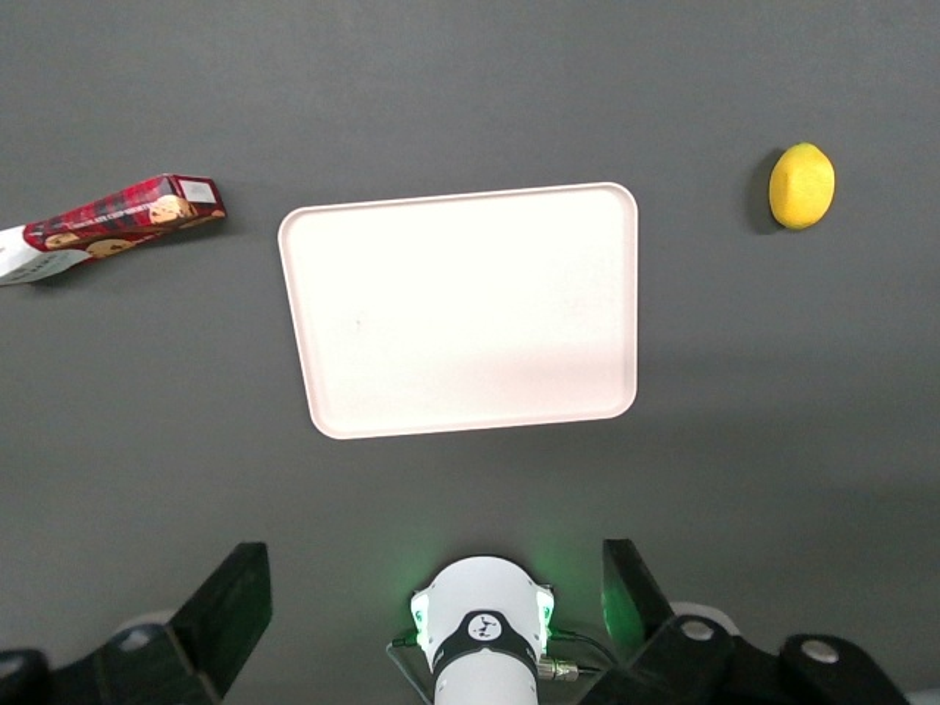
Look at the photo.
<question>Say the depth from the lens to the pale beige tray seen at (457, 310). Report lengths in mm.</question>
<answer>Roughly 623 millimeters.</answer>
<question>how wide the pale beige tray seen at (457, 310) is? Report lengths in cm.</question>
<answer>Somewhere near 25.9 centimeters.</answer>
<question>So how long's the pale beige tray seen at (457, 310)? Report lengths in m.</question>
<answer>Approximately 0.376 meters.</answer>
